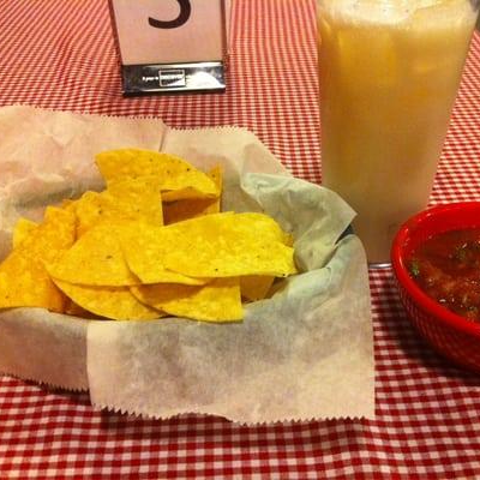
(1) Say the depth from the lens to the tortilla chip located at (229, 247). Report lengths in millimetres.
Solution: 490 millimeters.
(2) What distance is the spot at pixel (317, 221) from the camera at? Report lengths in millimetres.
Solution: 513 millimeters.
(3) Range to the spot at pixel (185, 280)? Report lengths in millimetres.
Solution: 465 millimeters.
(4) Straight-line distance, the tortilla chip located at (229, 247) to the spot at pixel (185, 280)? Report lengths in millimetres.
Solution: 36 millimeters.
